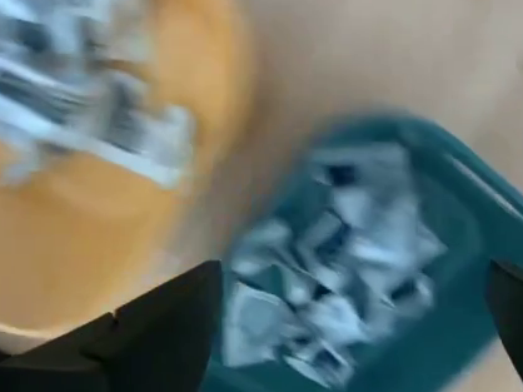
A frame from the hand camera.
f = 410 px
the yellow bin at x=24, y=236 forward offset from the gripper tips along the tool axis (centimetres) ... 6.2
the yellow bin at x=24, y=236 left or right of hand ... left
